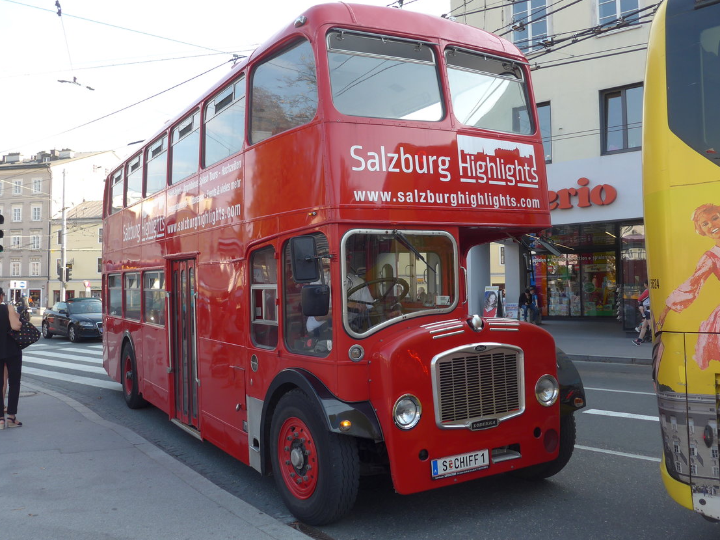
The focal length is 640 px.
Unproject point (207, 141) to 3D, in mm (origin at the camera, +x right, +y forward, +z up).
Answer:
(-1602, 6740, 1352)

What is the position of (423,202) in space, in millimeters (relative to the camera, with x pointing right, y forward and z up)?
(474, 4794, 501)

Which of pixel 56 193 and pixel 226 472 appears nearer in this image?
pixel 226 472

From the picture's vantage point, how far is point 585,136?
62.2ft

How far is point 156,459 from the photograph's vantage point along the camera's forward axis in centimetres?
640

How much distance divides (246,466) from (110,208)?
6516 millimetres

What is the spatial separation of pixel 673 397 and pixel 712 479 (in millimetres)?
438

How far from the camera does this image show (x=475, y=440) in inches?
180

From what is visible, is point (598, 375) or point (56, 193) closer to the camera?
point (598, 375)

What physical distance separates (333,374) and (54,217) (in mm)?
63492

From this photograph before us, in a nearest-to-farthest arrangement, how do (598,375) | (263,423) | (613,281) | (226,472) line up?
1. (263,423)
2. (226,472)
3. (598,375)
4. (613,281)

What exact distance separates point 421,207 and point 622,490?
2.79 meters

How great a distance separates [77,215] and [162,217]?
55.6 metres

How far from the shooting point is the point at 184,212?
730 cm

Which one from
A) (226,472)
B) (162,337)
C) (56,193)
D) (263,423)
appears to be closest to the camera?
(263,423)

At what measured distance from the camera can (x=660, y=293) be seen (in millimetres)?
3570

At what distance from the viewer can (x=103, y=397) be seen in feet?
35.4

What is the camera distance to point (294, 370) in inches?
188

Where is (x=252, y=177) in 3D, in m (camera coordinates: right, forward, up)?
(-0.93, 5.53, 0.80)

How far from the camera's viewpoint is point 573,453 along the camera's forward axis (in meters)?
6.38

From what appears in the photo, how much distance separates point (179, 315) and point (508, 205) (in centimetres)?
420

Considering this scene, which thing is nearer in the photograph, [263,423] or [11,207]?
[263,423]

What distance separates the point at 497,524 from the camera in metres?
4.56
